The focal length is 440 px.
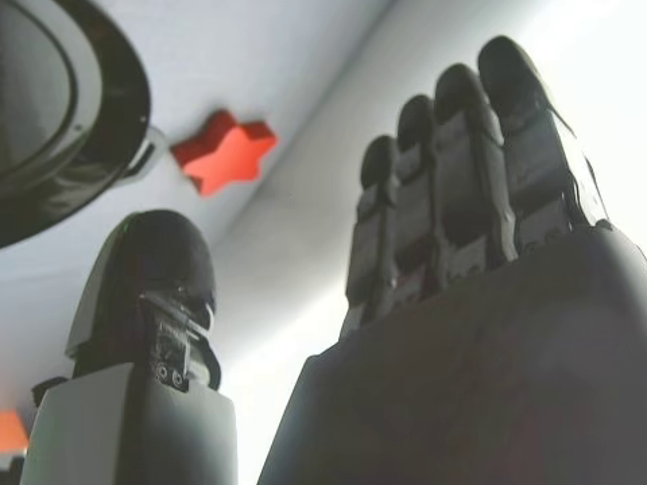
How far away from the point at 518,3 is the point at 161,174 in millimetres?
220

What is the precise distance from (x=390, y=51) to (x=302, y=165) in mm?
98

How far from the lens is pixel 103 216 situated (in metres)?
0.274

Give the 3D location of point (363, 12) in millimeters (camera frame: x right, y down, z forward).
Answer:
(23, -131, 244)

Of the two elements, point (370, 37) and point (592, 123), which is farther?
point (370, 37)

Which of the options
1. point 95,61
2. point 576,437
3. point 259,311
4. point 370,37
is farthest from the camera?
point 259,311

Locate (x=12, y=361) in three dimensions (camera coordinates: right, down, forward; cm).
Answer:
(-23.3, 9.0, 36.8)

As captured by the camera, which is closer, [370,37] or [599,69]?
[599,69]

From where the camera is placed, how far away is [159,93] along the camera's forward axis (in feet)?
0.724

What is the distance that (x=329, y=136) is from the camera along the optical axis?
0.295m

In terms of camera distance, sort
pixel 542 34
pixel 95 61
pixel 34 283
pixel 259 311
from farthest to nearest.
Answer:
pixel 259 311, pixel 34 283, pixel 542 34, pixel 95 61

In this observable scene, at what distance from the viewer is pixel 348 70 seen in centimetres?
27.4

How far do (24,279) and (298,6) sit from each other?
0.744 ft

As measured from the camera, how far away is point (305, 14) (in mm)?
224

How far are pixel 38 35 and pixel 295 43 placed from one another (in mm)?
117

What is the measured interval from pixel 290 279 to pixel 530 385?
0.972ft

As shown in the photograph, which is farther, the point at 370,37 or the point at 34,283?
the point at 34,283

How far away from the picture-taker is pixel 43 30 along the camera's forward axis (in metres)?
0.166

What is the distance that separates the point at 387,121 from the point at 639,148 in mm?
142

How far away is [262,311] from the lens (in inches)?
14.68

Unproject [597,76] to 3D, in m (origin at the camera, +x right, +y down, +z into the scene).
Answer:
(0.142, -0.087, 0.207)

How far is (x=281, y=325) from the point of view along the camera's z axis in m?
0.365

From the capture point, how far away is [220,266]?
38.4 cm
